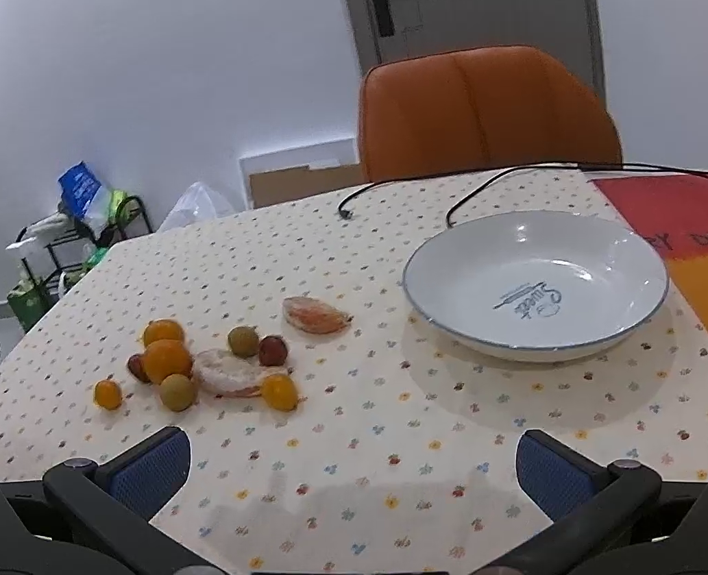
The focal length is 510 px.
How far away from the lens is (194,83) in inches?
67.48

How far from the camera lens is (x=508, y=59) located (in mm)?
783

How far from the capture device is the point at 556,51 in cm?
154.4

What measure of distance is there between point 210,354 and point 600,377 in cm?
28.3

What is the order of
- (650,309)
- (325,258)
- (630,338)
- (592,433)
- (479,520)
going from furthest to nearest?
(325,258)
(630,338)
(650,309)
(592,433)
(479,520)

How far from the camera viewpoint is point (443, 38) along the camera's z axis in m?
1.572

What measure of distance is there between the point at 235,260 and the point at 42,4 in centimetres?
186.6

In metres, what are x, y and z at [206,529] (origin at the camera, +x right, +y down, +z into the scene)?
(-0.083, 0.135, 0.256)

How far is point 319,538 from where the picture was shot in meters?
0.241

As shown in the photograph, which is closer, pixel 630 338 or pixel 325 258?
pixel 630 338

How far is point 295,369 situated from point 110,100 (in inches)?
72.61

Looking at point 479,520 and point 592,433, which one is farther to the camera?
point 592,433

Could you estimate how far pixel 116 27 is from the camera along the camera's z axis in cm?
160.9

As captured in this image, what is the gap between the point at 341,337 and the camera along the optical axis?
0.393m

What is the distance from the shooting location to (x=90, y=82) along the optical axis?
1.718 m

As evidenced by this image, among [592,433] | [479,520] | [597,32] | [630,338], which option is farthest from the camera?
[597,32]

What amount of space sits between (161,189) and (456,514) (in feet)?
6.392

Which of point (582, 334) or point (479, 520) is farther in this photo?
point (582, 334)

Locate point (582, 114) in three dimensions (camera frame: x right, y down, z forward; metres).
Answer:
(0.381, -0.291, 0.761)

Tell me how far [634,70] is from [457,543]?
157.8 cm

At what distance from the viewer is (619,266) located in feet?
1.211

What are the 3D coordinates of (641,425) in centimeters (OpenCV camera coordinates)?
(16.8, 7.9, 25.7)

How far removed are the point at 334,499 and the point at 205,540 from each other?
76 mm
